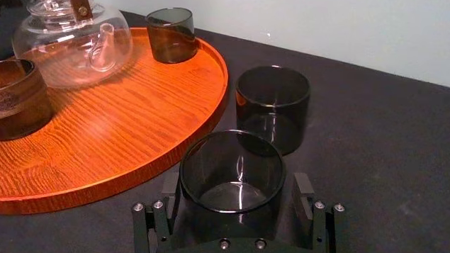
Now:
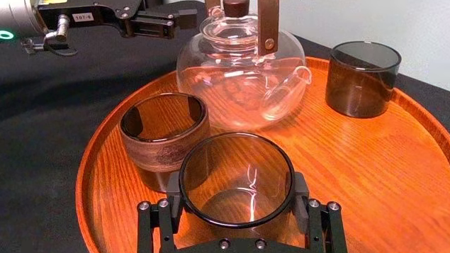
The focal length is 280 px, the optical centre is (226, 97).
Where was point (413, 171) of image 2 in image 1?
[201, 86]
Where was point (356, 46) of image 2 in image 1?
[163, 12]
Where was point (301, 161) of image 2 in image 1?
[128, 96]
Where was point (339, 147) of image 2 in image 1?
[156, 83]
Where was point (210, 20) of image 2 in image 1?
[36, 0]
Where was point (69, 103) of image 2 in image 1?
out of view
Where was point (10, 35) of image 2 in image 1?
out of view
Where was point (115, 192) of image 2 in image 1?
out of view
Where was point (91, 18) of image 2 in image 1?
out of view
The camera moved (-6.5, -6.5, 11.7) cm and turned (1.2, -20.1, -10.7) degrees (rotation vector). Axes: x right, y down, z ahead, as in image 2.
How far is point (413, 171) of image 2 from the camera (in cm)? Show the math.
In image 1: (201, 86)
Lens distortion: small
Without the rotation = (201, 86) rotated by (-1.2, 20.1, 10.7) degrees = (302, 96)
Shift in x = 302 − 413 = -111 px
Pixels from centre = 302 − 226 = 76 px
Depth = (focal length × move right − pixels from centre × move ahead) ÷ shift = (280 × (-6.5) − 76 × 11.7) ÷ (-111) = (-1820 − 889.2) ÷ (-111) = -2709.2 ÷ (-111) = 24.4 cm
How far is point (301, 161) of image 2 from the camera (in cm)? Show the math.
In image 1: (128, 96)
Lens distortion: small
Without the rotation = (128, 96) rotated by (-1.2, 20.1, 10.7) degrees = (231, 94)
Shift in x = 231 − 301 = -70 px
Pixels from centre = 231 − 226 = 5 px
Depth = (focal length × move right − pixels from centre × move ahead) ÷ shift = (280 × (-6.5) − 5 × 11.7) ÷ (-70) = (-1820 − 58.5) ÷ (-70) = -1878.5 ÷ (-70) = 26.8 cm
